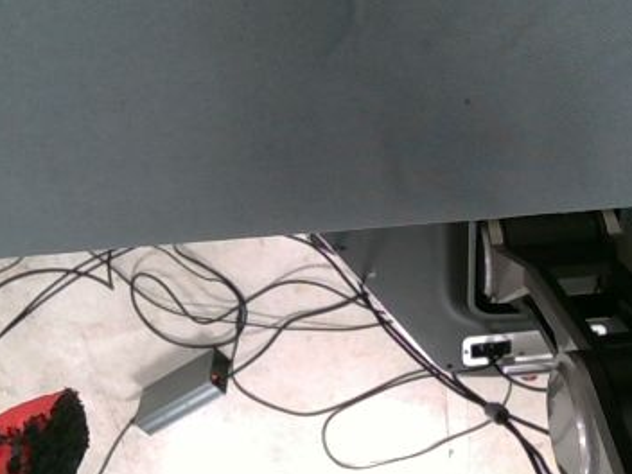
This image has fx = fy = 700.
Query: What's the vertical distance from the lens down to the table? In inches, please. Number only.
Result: 7.7
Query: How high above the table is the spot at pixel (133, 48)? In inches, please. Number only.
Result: 0.0
